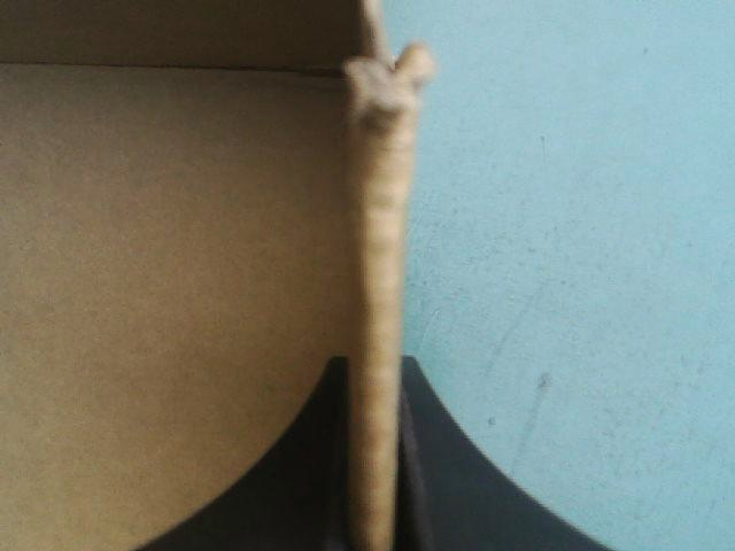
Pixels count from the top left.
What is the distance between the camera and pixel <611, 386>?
Approximately 0.327 metres.
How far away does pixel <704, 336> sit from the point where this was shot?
Approximately 0.331 metres.
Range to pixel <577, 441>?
Approximately 0.323 metres.
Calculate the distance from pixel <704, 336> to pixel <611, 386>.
Approximately 0.062 metres.
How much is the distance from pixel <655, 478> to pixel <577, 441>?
Approximately 0.046 metres.
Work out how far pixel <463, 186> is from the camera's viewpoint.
Approximately 0.346 metres.
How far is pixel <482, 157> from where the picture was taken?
Approximately 0.348 metres.
